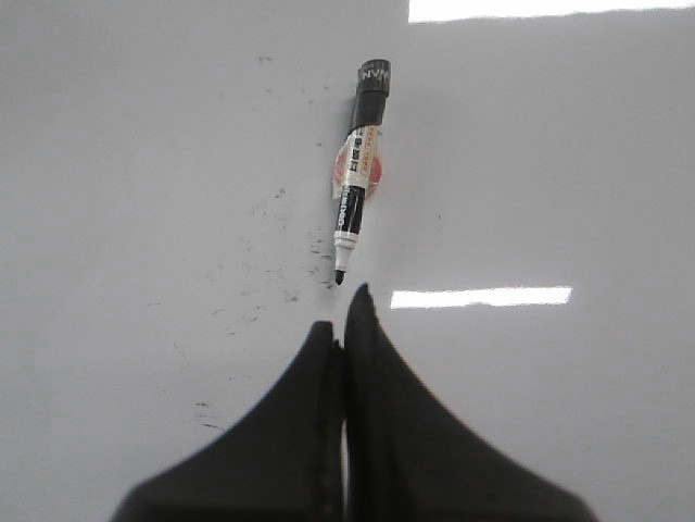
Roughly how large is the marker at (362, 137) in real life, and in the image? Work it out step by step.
Physical size ≈ 13.8 cm
Opposite edges: (336, 281), (377, 60)
Size in the image = √((377 - 336)² + (281 - 60)²) = 225 px
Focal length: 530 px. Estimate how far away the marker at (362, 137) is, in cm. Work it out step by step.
Distance from the camera = focal length · physical size / size in the image = 530 · 13.8 / 225 = 32.5 cm
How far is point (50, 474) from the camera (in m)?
0.317
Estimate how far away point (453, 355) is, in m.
0.324
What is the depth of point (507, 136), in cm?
35.0
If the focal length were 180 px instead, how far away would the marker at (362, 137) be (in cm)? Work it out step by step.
Distance from the camera = focal length · physical size / size in the image = 180 · 13.8 / 225 = 11.0 cm
